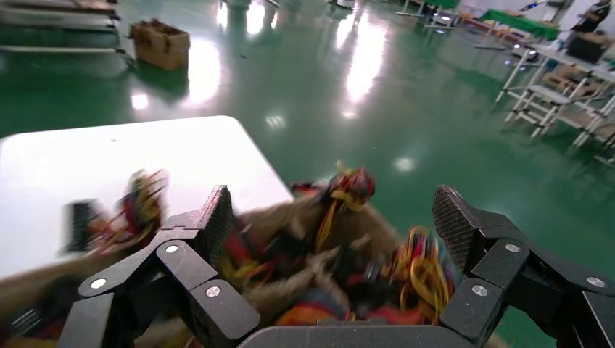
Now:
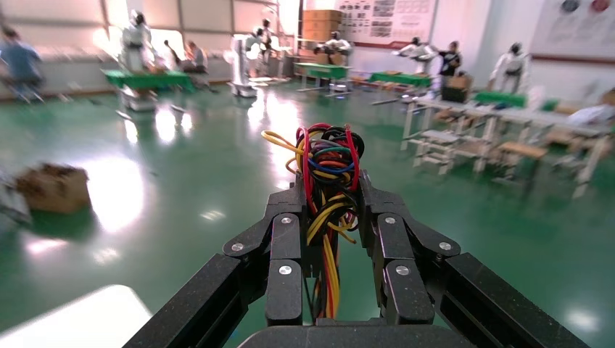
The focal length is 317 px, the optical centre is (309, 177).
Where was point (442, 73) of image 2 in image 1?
[576, 28]
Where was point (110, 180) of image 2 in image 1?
[204, 52]
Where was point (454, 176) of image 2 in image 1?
[546, 143]
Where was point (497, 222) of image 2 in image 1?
[578, 199]
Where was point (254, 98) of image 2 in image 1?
[349, 9]
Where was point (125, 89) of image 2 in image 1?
out of view
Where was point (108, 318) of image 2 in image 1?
[220, 136]
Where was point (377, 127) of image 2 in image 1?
[470, 73]
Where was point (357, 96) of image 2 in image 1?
[460, 35]
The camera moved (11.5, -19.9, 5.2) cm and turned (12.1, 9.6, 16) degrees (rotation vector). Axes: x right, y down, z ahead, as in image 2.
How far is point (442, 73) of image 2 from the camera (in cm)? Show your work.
In image 1: (576, 28)
Lens distortion: small
Corrected for the turn = (576, 28) rotated by (-12.1, -9.6, -16) degrees = (447, 65)
Disparity in y = 65 − 73 = -8 px, too small to triangulate
Depth by eye ≈ 674.3 cm
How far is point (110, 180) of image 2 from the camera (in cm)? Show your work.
In image 1: (204, 52)
Lens distortion: small
Corrected for the turn = (204, 52) rotated by (-12.1, -9.6, -16) degrees = (126, 158)
Disparity in y = 158 − 180 = -22 px
Pixels from centre = 158 − 177 = -19 px
Depth = (focal length × move down − pixels from centre × move ahead) ÷ disparity = (317 × (-19.9) − (-19) × 5.2) ÷ (-22) = (-6308.3 − (-98.8)) ÷ (-22) = -6209.5 ÷ (-22) = 282.2 cm
